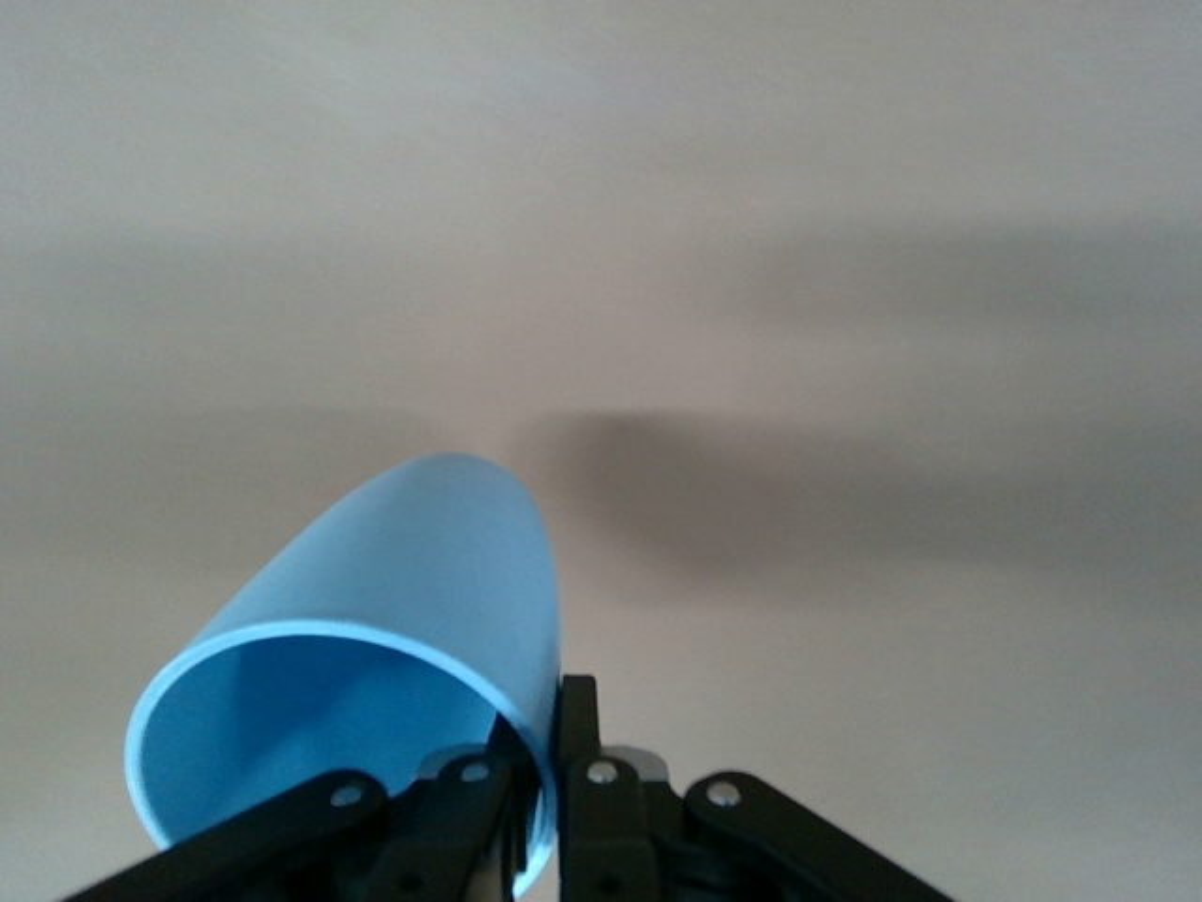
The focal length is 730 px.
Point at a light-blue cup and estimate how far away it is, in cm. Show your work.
Position in the image: (399, 628)
Edges: (198, 636), (556, 681)
Apparent size = √((556 - 198)² + (681 - 636)²) = 361 px
True size ≈ 6.3 cm
Distance = focal length × true size / apparent size = 730 × 6.3 / 361 = 12.7 cm
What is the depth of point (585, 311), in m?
0.273
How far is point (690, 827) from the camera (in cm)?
10.8
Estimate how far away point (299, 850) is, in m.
0.098
